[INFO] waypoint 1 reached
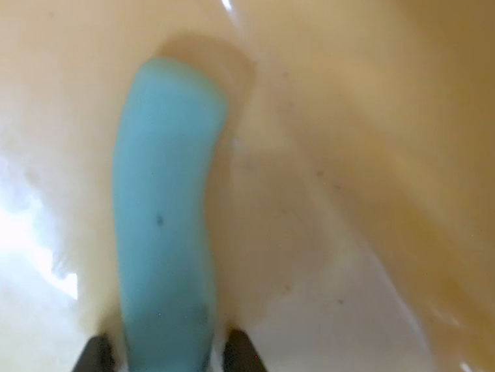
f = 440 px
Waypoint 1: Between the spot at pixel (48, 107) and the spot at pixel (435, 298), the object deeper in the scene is the spot at pixel (435, 298).
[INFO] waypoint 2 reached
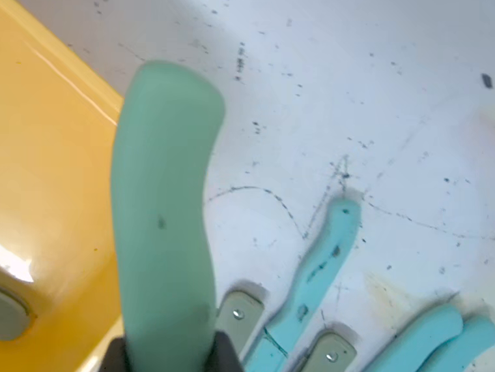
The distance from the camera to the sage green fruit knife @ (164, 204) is 80 mm.
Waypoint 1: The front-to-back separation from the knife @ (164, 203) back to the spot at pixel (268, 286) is 20 mm.
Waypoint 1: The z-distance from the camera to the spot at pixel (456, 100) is 92 mm.
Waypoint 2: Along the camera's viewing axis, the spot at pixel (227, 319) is 262 mm out.
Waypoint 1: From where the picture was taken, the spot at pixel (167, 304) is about 87 mm away.
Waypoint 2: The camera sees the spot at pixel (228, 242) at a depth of 260 mm.
